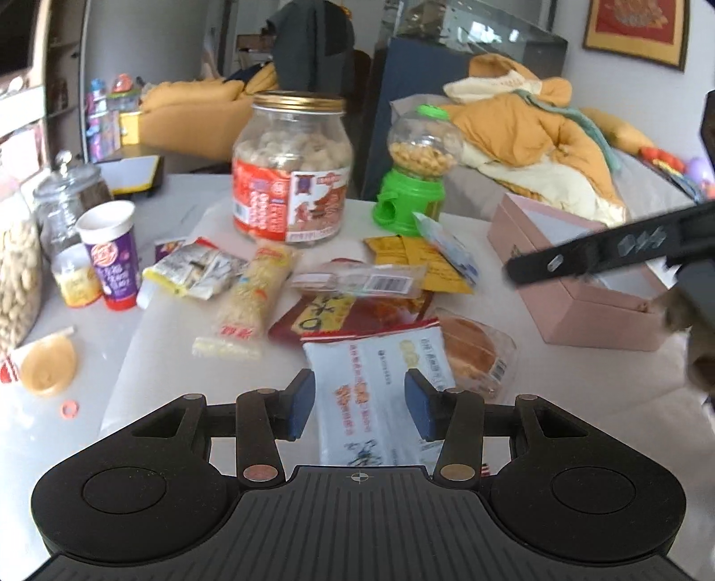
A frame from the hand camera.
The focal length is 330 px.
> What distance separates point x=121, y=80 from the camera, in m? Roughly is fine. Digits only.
2.02
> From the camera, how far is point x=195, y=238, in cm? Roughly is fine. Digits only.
31
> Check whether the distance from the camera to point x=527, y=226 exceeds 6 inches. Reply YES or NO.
YES
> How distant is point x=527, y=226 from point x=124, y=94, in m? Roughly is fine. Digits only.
3.48
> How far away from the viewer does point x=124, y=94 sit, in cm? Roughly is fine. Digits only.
212
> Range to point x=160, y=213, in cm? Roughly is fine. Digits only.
57
